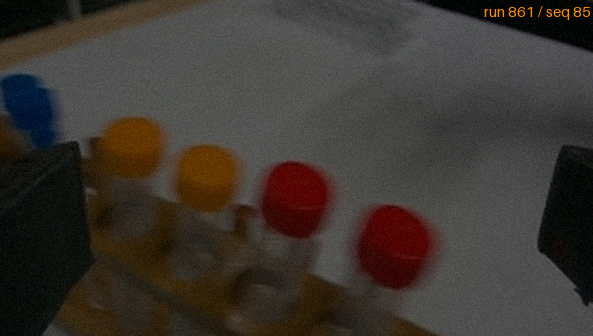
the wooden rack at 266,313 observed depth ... 15 centimeters
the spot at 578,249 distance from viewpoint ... 8 centimeters
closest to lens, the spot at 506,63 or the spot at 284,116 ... the spot at 284,116
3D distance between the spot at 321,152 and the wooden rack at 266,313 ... 23 centimeters
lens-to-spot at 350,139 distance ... 38 centimeters
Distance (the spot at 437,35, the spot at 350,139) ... 27 centimeters
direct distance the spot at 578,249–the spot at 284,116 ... 32 centimeters
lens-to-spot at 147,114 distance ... 38 centimeters
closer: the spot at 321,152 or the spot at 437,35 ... the spot at 321,152
